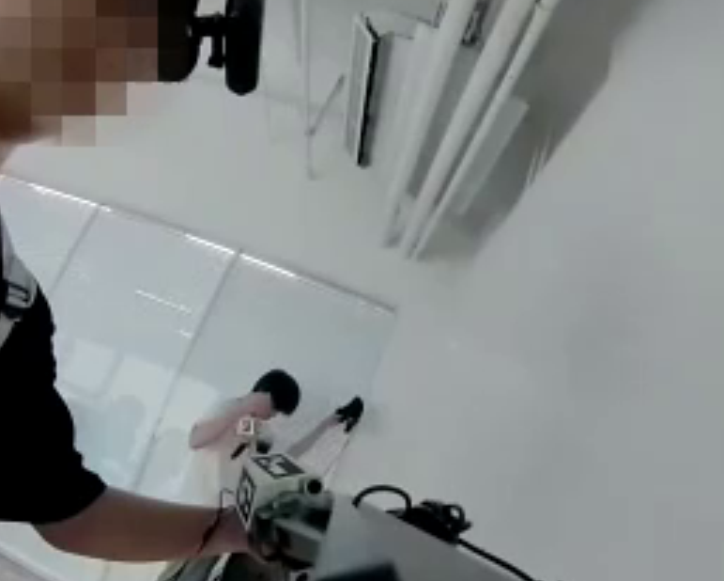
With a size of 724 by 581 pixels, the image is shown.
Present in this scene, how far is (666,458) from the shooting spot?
1.370ft

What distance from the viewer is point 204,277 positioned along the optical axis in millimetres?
2659

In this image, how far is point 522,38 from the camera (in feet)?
4.33

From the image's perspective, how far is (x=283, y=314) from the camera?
2.59 metres

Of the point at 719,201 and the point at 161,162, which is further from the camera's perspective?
the point at 161,162

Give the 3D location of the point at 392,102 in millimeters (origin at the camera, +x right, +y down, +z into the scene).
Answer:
(136, -874, 1983)

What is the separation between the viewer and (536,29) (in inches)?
48.97

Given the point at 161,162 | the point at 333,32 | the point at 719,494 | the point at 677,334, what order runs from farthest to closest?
the point at 161,162 > the point at 333,32 > the point at 677,334 > the point at 719,494

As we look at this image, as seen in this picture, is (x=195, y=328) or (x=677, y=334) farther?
(x=195, y=328)

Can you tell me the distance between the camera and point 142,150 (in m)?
2.96

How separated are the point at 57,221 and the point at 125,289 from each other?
82.6 centimetres

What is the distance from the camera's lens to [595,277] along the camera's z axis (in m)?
0.84

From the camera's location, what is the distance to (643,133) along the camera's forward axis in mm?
881

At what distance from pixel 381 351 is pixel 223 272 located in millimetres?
1106

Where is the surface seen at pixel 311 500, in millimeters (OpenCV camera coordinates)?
(-58, 228, 427)

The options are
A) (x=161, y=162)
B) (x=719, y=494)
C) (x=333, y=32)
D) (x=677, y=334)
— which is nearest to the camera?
(x=719, y=494)

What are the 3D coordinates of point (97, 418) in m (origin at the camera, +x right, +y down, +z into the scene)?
(-1.658, 0.723, 2.338)

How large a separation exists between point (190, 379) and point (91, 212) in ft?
4.71

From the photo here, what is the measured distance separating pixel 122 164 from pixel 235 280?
1.29 m

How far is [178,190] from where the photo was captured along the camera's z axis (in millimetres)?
2858

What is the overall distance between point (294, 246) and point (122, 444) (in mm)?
1621

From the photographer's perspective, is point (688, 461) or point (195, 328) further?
point (195, 328)

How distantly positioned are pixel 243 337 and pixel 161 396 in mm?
617
